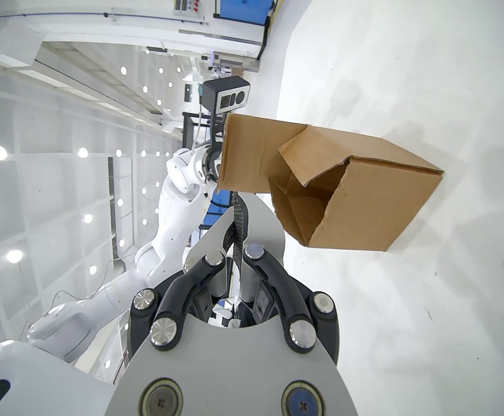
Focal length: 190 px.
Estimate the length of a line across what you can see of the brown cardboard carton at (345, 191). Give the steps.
Actual span ≈ 18.7 cm
Endpoints: (221, 170), (422, 205)
Span in the image = √((422 − 221)² + (205 − 170)²) = 204 px
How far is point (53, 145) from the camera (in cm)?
333.6
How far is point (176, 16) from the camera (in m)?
3.106
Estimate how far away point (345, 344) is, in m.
0.212
